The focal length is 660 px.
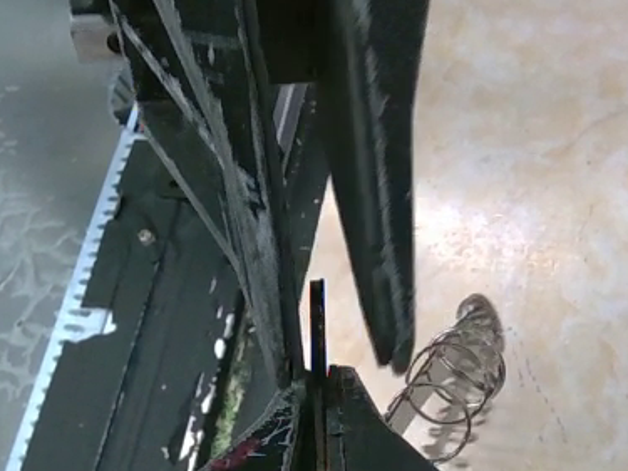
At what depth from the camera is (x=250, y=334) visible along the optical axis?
41.7 centimetres

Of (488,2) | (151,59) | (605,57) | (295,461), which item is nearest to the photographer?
(295,461)

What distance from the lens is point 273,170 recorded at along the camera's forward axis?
0.10m

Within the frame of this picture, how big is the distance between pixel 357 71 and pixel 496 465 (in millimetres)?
282

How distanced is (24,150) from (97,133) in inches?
2.52

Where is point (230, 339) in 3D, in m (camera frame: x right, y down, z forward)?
(-0.052, 0.065, 0.408)

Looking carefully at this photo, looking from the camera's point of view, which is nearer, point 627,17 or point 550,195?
point 550,195

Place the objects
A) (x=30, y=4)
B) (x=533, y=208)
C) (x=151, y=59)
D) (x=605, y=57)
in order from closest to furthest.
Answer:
(x=151, y=59) → (x=533, y=208) → (x=605, y=57) → (x=30, y=4)

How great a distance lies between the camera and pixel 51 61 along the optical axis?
22.11 inches

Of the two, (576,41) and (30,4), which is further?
(30,4)

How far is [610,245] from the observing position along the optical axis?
1.185ft

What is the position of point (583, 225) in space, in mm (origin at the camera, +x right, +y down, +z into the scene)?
(155, -6, 371)

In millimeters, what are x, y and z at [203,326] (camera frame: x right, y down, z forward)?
(-69, 57, 415)

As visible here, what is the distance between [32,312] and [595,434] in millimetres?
366

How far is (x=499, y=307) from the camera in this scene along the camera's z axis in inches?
14.37

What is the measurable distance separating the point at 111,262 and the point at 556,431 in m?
0.30

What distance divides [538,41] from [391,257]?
38.0 cm

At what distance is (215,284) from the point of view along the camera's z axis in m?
0.43

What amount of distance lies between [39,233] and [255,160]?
426 mm

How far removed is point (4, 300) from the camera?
0.47 metres

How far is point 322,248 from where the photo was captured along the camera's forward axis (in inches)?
16.41

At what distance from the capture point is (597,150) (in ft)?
1.27

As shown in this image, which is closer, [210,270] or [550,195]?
[550,195]
